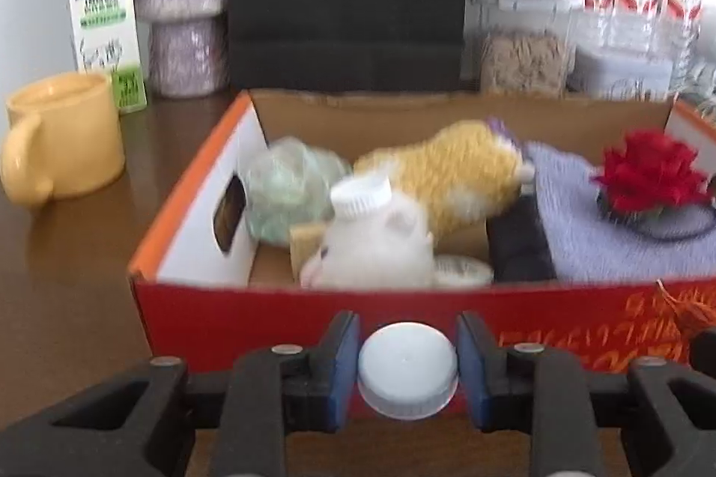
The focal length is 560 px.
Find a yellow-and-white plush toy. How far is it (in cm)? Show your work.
Location: (469, 172)
Endpoints: (430, 138), (468, 224)
Apparent size = sqrt((468 - 430)^2 + (224 - 138)^2) = 94 px
Physical size: about 5.1 cm
Depth = focal length * physical size / apparent size = 560 * 5.1 / 94 = 30.4 cm
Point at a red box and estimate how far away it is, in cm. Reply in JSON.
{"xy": [210, 304], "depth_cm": 18.0}
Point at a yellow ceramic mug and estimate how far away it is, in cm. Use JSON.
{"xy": [61, 149], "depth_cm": 36.3}
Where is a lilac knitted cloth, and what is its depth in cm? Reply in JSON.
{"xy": [589, 250], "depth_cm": 22.7}
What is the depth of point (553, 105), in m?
0.396
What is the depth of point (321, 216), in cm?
30.5
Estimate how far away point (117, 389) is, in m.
0.081
